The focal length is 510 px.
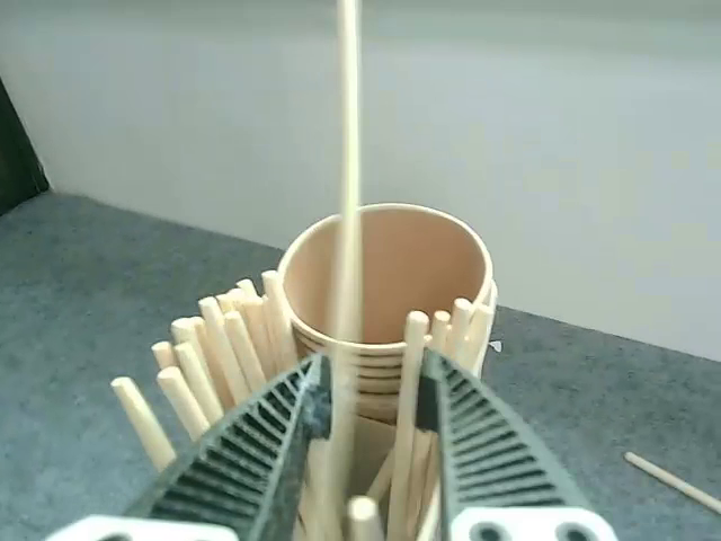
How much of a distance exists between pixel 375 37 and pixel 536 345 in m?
0.262

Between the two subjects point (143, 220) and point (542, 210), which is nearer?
point (542, 210)

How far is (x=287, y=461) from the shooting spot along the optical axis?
0.310 feet

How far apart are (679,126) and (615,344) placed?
174mm

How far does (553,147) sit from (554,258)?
0.295ft

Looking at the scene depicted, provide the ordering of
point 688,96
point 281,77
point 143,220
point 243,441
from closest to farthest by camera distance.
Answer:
point 243,441 < point 688,96 < point 281,77 < point 143,220

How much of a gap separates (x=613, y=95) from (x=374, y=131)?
0.568 ft

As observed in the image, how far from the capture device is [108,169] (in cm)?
60.4

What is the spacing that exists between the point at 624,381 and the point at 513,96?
22.0cm

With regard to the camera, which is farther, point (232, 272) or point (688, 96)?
point (232, 272)

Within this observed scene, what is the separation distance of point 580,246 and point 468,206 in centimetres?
8.9

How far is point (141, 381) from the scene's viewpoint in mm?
397

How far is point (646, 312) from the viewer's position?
0.383m

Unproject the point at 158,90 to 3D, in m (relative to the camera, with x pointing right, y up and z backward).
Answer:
(-0.206, 0.174, -0.494)

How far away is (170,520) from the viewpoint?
77mm

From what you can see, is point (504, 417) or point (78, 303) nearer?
point (504, 417)

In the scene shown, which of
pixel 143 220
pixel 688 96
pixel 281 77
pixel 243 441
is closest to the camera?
pixel 243 441

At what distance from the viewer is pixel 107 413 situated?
373 mm

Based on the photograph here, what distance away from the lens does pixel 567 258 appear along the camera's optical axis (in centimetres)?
38.8

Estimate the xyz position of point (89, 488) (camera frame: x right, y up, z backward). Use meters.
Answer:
(-0.179, -0.139, -0.324)

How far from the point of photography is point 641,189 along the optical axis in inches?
13.22

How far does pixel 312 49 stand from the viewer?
390mm

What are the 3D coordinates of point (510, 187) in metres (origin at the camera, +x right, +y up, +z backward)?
(0.104, 0.062, -0.378)
